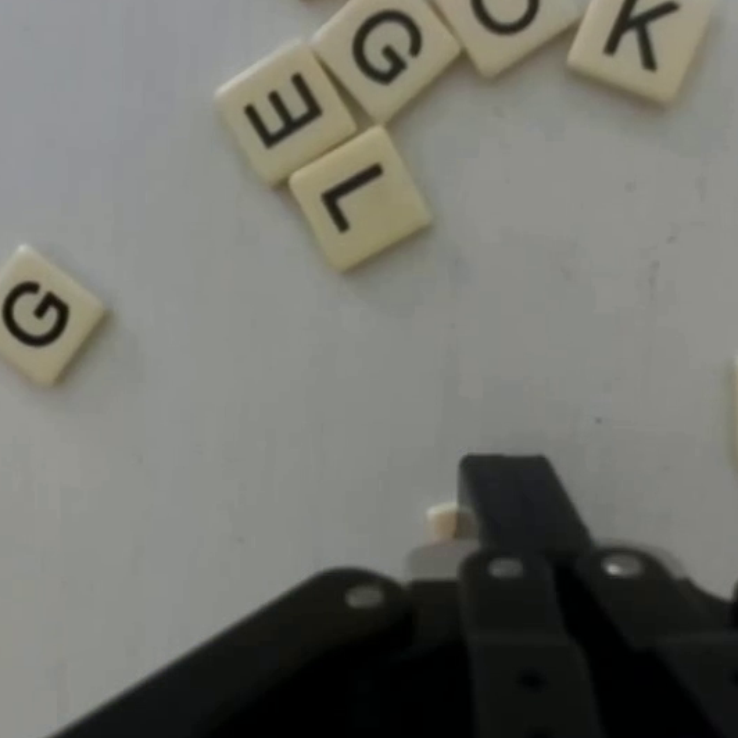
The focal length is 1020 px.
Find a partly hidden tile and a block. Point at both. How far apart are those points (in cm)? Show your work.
Partly hidden tile: pixel (387, 46), depth ≈ 16.6 cm
Block: pixel (647, 18), depth ≈ 16.2 cm
Difference across the image ≈ 4.1 cm
Depth difference = 16.6 - 16.2 = 0.4 cm
Distance = √(difference across the image² + depth difference²) = √(4.1² + 0.4²) = 4.1 cm
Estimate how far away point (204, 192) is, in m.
0.175
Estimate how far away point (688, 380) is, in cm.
17.1
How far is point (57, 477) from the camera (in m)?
0.183
